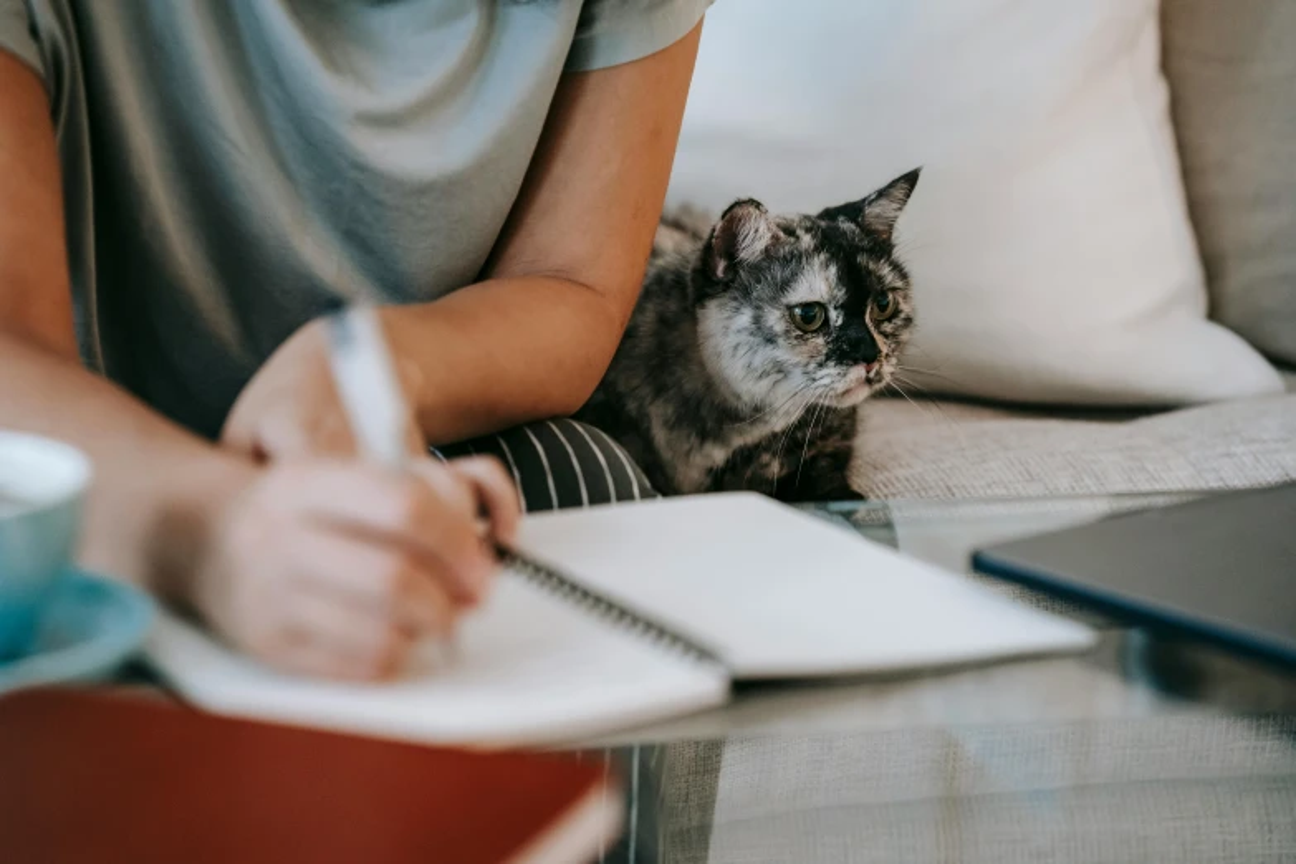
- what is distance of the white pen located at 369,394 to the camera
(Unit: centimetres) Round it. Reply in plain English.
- Seen from the camera, the white pen located at 369,394 lies at a depth of 51 centimetres.
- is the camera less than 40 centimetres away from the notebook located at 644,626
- no
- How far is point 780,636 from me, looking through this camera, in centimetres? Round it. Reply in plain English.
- Looking through the camera, point 780,636 is about 59 centimetres away.
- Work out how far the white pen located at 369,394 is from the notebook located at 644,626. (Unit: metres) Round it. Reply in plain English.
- The actual distance between the white pen located at 369,394 and the notebook located at 644,626 is close to 0.13 metres.
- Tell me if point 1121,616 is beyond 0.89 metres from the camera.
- no
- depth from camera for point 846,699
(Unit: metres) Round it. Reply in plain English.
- The estimated depth of point 846,699 from the camera is 0.58 metres.
